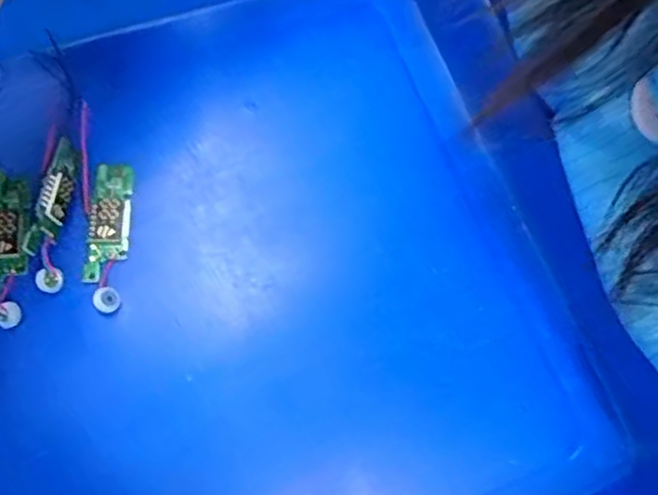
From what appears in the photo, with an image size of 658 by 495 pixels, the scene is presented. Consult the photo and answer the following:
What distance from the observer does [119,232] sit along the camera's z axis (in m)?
0.225

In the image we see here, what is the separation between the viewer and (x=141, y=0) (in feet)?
0.820

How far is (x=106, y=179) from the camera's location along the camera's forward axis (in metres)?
0.233

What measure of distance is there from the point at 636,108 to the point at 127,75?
0.180 m

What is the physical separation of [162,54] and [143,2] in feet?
0.067

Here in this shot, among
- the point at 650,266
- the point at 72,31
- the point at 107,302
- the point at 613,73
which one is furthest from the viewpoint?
the point at 72,31

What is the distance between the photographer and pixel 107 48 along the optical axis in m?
0.255

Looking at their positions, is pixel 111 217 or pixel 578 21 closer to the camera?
pixel 578 21

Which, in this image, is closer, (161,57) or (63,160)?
(63,160)

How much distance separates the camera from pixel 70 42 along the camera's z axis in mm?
249

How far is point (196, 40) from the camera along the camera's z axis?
26.6 centimetres

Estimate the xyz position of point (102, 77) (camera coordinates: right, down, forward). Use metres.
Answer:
(-0.086, -0.064, 0.258)

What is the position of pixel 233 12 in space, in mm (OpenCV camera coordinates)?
(-37, -91, 266)

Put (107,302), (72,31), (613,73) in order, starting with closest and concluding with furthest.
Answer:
1. (613,73)
2. (107,302)
3. (72,31)

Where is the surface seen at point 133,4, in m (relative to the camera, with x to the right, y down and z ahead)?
(-0.072, -0.089, 0.249)

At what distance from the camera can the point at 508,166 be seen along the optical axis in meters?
0.248

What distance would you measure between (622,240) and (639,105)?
0.040 metres

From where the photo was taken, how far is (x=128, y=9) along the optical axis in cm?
25.0

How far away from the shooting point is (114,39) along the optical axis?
10.03 inches

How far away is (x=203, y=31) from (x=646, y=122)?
164 millimetres

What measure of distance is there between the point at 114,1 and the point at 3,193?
0.079 m

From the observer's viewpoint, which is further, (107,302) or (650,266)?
(107,302)

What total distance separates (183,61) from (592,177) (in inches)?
6.24
